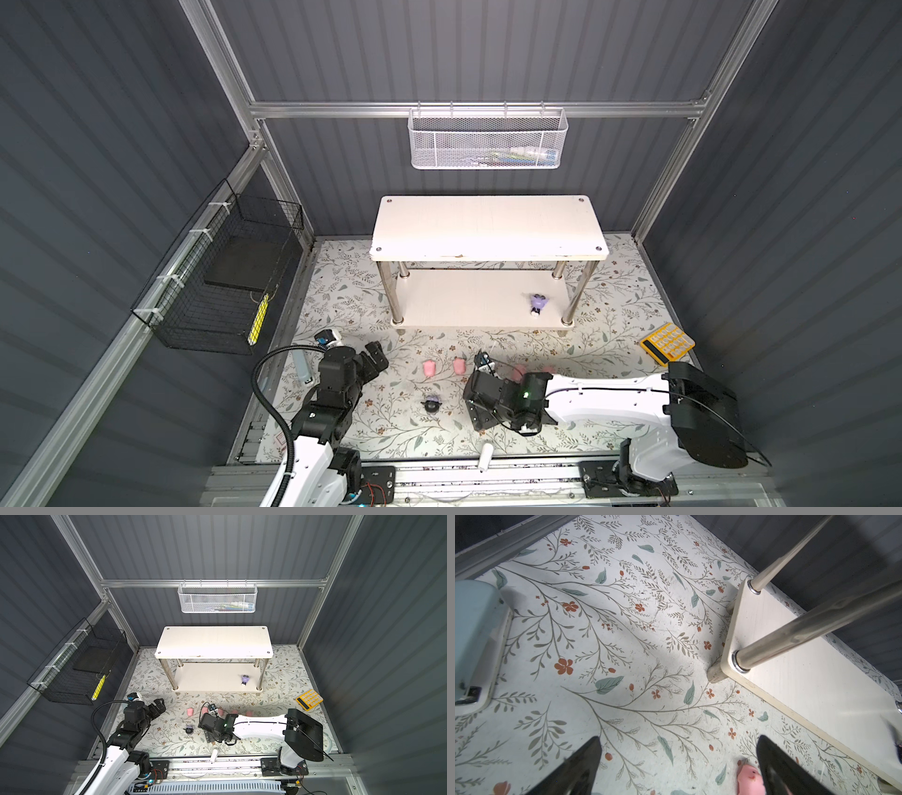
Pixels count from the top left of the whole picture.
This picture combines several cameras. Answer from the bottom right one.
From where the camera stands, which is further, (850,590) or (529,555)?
(529,555)

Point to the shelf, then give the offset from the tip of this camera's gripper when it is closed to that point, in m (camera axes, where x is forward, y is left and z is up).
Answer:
(794,673), offset (0.150, -0.180, 0.025)

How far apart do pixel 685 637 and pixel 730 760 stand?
18.2 cm

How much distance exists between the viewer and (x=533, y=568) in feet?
0.656

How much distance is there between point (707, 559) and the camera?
0.376 m

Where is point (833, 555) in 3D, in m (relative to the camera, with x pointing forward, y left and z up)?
(0.415, -0.409, 0.246)

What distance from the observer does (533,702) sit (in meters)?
0.155

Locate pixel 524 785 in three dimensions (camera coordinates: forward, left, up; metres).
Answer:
(0.134, 0.132, -0.104)

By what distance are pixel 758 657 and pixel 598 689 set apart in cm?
18.6

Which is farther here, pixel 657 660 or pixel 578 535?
pixel 578 535

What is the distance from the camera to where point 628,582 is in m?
0.255

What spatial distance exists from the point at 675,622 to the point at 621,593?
0.304 ft

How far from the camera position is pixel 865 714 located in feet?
0.947

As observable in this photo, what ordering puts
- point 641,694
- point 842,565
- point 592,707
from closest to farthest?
1. point 592,707
2. point 641,694
3. point 842,565

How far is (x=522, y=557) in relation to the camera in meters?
0.200

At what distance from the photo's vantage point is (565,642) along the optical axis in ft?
0.608

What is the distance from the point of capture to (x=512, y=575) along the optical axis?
187 millimetres

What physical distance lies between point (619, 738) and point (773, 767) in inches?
5.99
